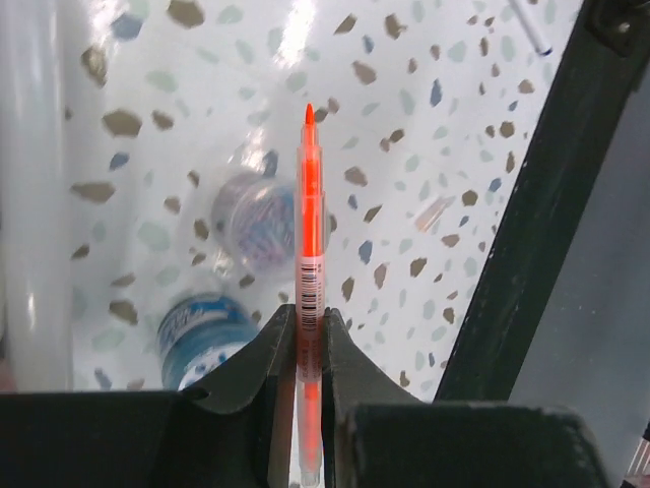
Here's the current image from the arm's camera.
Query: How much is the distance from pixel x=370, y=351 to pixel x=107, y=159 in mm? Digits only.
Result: 243
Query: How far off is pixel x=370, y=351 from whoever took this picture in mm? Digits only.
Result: 341
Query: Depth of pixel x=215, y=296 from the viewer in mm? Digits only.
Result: 261
